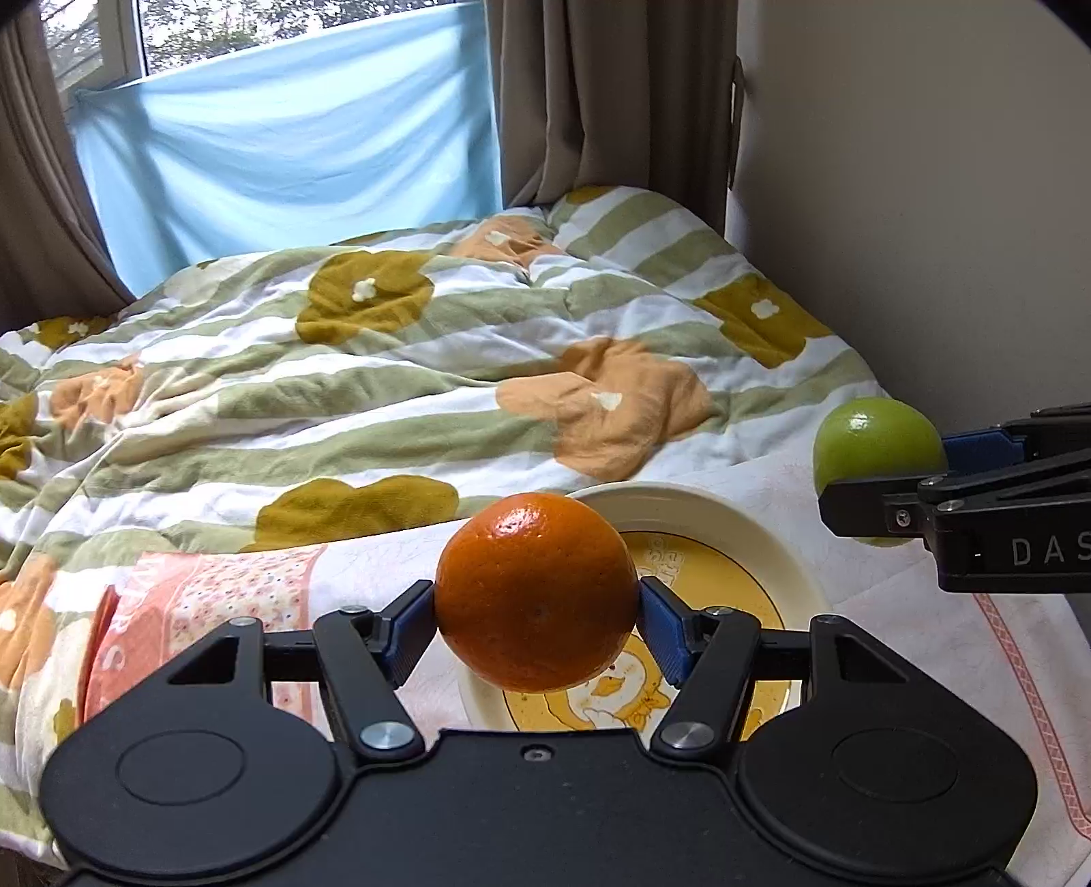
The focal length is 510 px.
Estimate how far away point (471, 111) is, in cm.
108.1
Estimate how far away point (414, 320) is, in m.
0.754
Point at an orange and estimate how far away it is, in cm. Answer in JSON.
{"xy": [536, 583], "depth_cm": 12.5}
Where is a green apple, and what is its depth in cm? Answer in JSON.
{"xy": [873, 435], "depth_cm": 14.0}
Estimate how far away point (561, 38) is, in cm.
76.9
